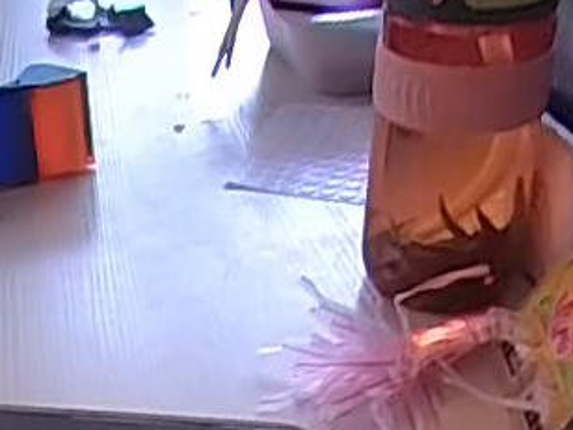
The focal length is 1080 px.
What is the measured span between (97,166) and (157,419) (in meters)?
0.255

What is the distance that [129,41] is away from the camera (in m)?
0.860

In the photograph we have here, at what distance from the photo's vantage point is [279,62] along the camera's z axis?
764mm

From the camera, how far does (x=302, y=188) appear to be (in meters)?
0.648

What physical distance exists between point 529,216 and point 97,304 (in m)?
0.206

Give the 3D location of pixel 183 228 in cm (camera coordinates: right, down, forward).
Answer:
(-5.6, 0.7, 58.7)

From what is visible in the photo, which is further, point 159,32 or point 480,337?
point 159,32

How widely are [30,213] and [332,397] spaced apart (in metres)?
0.258

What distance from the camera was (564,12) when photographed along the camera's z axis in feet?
2.040

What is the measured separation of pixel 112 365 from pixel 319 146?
242mm

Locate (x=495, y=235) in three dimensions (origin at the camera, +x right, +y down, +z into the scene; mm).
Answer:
(96, 11, 540)

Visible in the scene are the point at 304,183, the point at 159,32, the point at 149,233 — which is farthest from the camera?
the point at 159,32

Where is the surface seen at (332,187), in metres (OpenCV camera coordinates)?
(0.025, -0.016, 0.645)

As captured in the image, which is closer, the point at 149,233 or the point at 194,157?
the point at 149,233

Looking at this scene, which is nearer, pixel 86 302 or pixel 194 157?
pixel 86 302

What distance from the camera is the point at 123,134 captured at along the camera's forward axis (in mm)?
686

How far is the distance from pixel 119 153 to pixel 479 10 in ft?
0.935

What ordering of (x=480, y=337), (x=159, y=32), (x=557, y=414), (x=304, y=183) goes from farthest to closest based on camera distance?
(x=159, y=32) → (x=304, y=183) → (x=480, y=337) → (x=557, y=414)

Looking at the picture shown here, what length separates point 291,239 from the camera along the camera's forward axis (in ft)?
1.933

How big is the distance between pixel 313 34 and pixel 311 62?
0.039 meters

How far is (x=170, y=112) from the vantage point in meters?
0.713

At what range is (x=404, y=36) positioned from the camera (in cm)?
48.7

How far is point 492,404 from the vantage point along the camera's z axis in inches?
18.01
